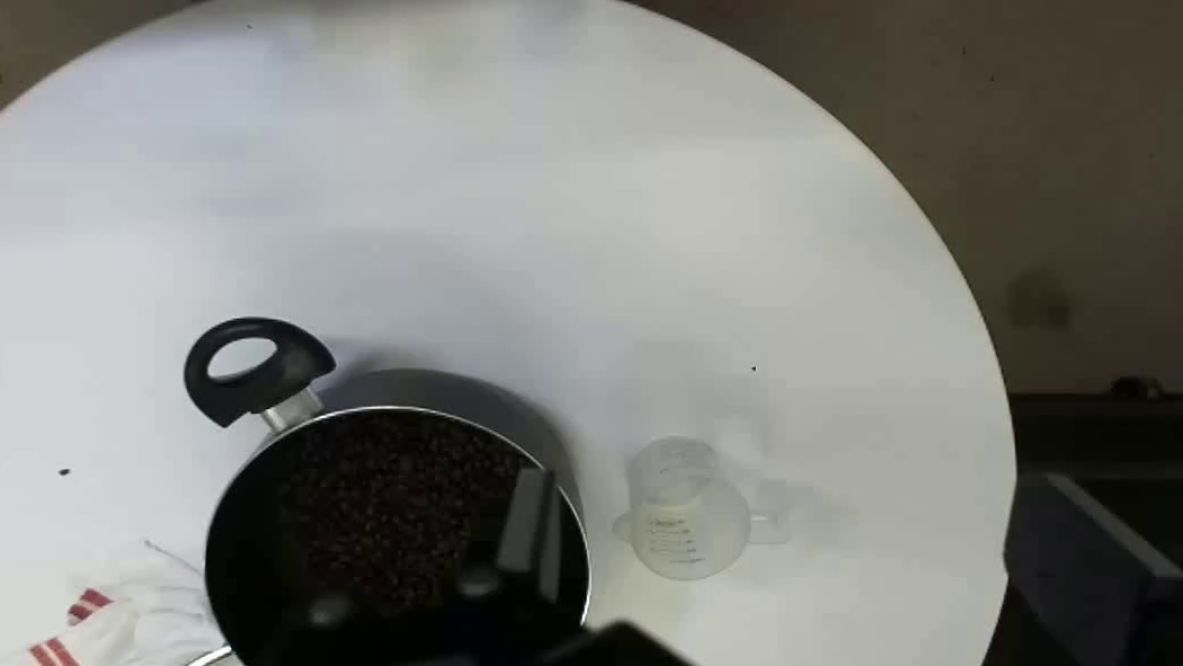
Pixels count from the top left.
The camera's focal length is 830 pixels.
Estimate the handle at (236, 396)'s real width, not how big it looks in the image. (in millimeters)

52 millimeters

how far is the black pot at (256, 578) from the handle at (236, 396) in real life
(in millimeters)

167 millimeters

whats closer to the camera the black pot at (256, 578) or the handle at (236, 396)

the handle

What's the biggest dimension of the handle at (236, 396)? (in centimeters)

7.8 centimeters

